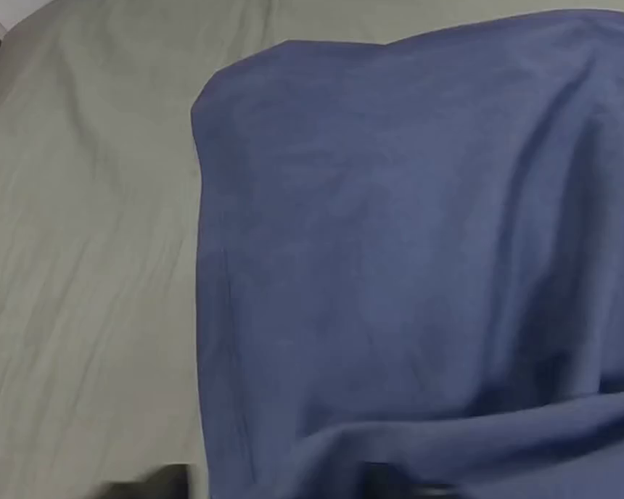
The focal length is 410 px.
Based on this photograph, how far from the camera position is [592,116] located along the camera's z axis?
19.7 cm

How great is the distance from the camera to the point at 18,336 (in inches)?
8.23

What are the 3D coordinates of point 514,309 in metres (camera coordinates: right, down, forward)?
(0.082, 0.022, 0.154)

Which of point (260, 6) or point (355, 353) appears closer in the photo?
point (355, 353)

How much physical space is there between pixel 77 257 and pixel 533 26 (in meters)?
0.344

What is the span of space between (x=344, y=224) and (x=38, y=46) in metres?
0.626

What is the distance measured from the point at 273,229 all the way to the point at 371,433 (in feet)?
0.362

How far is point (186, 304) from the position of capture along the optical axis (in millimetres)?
193

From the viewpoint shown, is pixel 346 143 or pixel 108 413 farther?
pixel 346 143

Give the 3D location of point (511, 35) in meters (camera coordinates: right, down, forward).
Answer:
(0.137, -0.149, 0.242)

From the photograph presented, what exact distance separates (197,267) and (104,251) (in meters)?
0.070

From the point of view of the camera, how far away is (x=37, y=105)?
14.59 inches

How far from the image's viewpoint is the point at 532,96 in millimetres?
205

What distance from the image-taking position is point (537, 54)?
22.6 centimetres

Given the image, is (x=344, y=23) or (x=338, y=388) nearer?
(x=338, y=388)

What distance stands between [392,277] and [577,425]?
9.2 centimetres

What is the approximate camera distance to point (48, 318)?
0.688 feet

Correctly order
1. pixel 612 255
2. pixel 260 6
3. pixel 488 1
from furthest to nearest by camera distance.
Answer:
1. pixel 260 6
2. pixel 488 1
3. pixel 612 255

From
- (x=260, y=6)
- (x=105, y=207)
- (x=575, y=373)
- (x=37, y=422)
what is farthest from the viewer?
(x=260, y=6)

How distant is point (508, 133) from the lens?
0.195 meters

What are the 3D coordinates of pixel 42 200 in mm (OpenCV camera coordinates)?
(-205, -43, 272)

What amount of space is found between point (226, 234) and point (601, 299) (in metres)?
0.176

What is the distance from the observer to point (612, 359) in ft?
0.444
